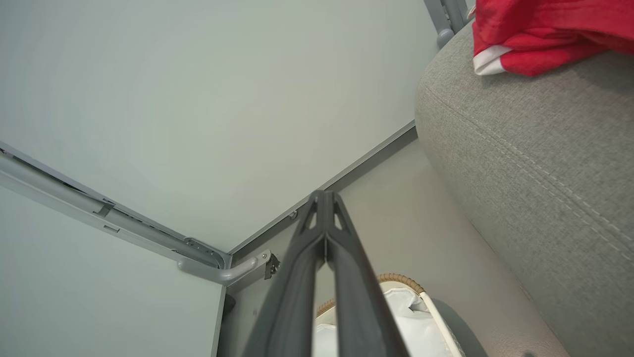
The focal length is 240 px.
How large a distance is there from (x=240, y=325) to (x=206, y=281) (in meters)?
0.179

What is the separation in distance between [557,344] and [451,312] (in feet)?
0.484

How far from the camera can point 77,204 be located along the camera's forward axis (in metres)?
0.597

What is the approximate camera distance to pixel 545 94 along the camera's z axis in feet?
0.597

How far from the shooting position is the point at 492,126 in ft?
0.710

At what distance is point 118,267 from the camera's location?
23.14 inches

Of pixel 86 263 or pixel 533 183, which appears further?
pixel 86 263

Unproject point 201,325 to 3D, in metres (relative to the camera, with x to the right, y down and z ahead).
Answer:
(-0.324, 0.416, 0.674)

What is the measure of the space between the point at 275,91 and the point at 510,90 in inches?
18.74

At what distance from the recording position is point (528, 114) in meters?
0.189

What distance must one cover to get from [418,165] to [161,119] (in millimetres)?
673

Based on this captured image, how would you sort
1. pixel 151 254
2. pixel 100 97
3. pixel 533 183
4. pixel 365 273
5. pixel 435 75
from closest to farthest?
pixel 365 273, pixel 533 183, pixel 435 75, pixel 100 97, pixel 151 254

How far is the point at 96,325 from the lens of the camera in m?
0.493

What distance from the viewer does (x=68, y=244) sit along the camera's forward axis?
530 mm

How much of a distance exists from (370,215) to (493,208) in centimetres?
45.7

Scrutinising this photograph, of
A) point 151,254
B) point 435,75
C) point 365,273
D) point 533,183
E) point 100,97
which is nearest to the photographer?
point 365,273

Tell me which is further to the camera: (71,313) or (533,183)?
(71,313)

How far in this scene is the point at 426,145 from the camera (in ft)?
1.175

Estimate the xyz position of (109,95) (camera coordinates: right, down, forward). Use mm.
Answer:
(-465, -186, 527)

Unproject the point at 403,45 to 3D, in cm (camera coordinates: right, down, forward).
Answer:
(20.0, -30.4, 54.8)

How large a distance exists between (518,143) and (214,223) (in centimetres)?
82.3

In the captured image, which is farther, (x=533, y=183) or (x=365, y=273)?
(x=533, y=183)

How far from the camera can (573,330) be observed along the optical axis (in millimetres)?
178
